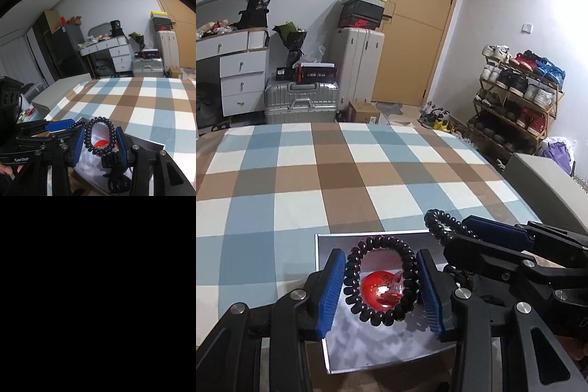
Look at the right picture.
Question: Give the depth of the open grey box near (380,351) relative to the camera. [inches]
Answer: It's roughly 5.4 in from the lens.

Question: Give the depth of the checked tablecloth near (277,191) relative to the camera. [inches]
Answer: It's roughly 9.6 in from the lens.

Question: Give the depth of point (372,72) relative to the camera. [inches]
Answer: It's roughly 53.1 in from the lens.

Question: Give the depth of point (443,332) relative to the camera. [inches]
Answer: It's roughly 2.4 in from the lens.

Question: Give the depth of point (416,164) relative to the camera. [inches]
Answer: It's roughly 14.7 in from the lens.

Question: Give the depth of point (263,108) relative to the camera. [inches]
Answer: It's roughly 46.6 in from the lens.

